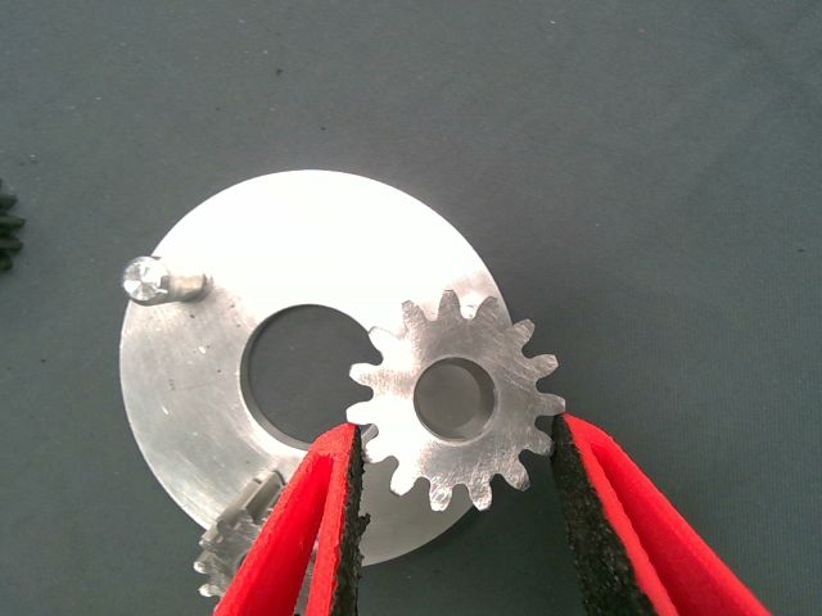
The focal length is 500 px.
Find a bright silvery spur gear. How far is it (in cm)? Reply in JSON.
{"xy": [475, 449], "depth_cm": 9.0}
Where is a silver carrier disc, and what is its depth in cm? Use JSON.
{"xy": [343, 243], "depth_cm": 15.9}
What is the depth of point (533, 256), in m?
0.16
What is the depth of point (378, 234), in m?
0.16
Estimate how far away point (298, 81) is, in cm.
16.1
